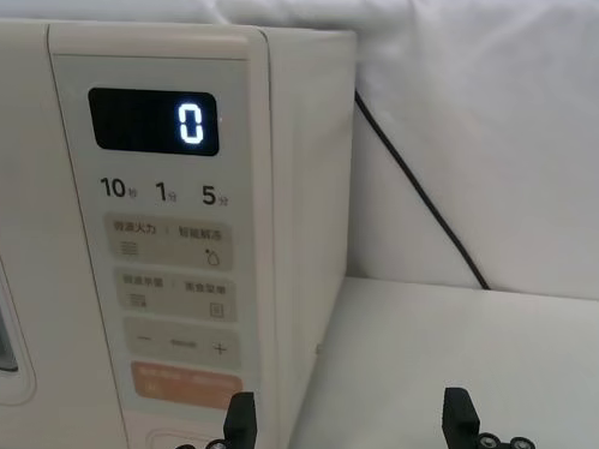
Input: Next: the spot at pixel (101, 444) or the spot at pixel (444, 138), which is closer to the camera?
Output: spot at pixel (101, 444)
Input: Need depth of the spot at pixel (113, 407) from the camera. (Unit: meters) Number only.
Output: 0.245
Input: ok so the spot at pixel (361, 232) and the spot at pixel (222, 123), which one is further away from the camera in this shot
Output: spot at pixel (361, 232)
